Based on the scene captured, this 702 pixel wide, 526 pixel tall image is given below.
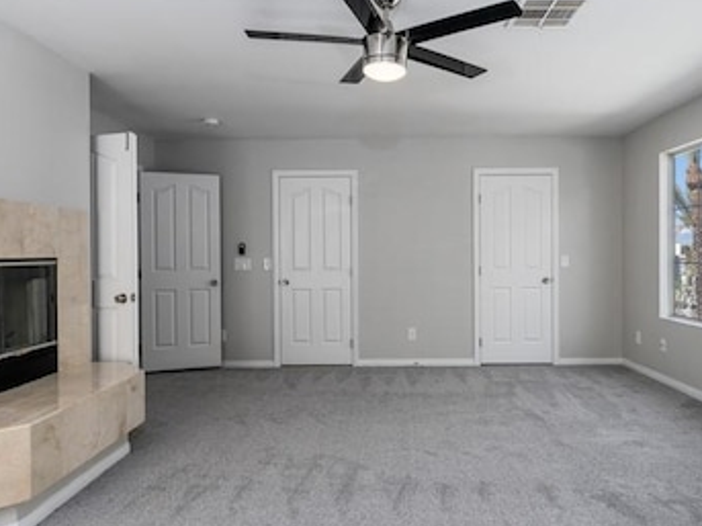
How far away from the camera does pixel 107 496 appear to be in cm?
280

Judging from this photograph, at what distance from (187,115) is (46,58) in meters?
1.67

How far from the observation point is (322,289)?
598 centimetres

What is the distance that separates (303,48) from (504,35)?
1140mm

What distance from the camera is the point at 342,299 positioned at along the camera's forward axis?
596cm

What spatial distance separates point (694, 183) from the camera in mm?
4627

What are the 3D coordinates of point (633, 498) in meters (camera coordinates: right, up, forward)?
(1.35, -1.12, 2.59)

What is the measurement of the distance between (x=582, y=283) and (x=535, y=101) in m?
2.26

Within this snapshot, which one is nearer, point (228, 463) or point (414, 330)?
point (228, 463)

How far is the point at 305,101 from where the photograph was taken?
14.8 ft

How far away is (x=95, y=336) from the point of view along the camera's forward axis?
3.90m

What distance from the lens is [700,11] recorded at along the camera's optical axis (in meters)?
2.78

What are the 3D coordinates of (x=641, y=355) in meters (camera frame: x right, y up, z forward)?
(2.85, -0.90, 5.36)

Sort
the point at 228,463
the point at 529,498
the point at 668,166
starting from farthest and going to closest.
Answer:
the point at 668,166
the point at 228,463
the point at 529,498

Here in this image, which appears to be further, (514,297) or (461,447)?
(514,297)

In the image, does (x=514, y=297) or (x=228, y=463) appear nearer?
(x=228, y=463)

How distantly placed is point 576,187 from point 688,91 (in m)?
1.77

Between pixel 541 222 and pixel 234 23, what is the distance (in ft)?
12.9

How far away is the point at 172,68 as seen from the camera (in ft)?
12.4

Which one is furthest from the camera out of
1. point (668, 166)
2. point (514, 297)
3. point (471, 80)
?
point (514, 297)

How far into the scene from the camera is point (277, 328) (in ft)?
19.7

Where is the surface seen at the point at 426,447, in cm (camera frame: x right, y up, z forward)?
(47, -112, 339)

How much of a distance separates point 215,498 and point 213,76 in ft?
8.81
